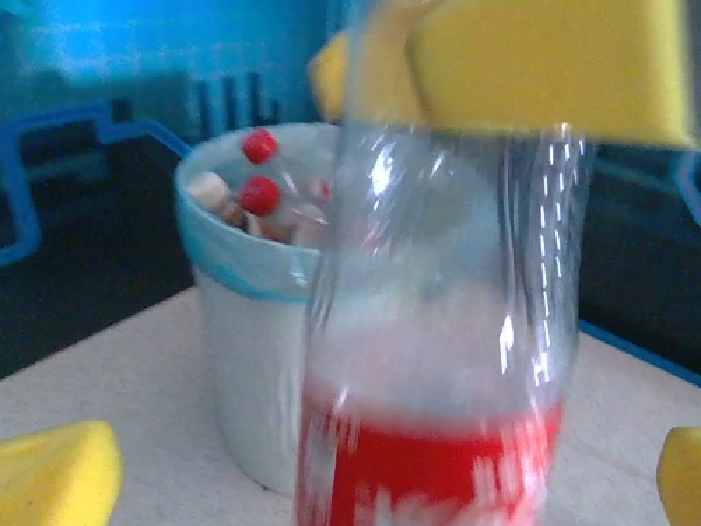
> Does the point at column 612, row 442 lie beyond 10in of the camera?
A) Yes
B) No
A)
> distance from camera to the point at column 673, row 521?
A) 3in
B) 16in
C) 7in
A)
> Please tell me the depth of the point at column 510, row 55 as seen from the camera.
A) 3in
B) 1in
A)
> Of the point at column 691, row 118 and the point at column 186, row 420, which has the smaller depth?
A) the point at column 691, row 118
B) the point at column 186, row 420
A)
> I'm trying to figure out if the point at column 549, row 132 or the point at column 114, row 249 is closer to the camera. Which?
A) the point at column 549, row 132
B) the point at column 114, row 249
A)
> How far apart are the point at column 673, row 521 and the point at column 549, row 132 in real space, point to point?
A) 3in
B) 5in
A)
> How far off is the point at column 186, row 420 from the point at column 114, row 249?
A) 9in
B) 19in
A)
